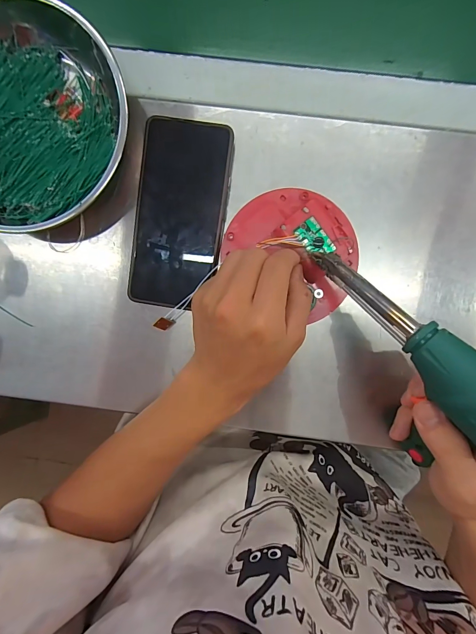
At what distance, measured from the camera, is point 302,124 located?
0.29 metres

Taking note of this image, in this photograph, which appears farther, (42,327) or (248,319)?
(42,327)

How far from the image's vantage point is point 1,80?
0.28m

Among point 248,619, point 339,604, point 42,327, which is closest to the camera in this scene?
point 248,619

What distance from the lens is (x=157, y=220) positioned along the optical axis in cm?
29.0

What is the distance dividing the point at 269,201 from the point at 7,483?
4.772ft

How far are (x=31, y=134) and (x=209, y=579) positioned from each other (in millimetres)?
380

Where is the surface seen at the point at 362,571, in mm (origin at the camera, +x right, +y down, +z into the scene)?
(99, 201, 251)

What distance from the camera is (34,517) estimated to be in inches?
10.15

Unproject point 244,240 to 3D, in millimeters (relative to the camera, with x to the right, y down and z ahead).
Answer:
(6, -71, 293)

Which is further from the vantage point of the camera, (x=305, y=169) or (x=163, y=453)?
(x=305, y=169)

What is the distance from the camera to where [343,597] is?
0.744 feet

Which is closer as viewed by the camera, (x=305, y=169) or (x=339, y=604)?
(x=339, y=604)

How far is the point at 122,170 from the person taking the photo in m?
0.30

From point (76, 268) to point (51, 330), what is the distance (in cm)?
6.8

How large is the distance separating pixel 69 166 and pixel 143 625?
34.0cm

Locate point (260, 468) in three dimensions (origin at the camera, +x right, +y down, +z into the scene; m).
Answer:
(0.022, 0.146, 0.307)

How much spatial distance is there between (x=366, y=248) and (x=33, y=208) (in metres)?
0.30

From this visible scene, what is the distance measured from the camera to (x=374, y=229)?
29.3 centimetres

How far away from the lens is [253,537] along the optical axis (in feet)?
0.81

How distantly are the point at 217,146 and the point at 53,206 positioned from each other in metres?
0.15

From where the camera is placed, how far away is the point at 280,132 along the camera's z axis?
0.942ft

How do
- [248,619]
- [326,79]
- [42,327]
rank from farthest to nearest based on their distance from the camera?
[42,327]
[326,79]
[248,619]
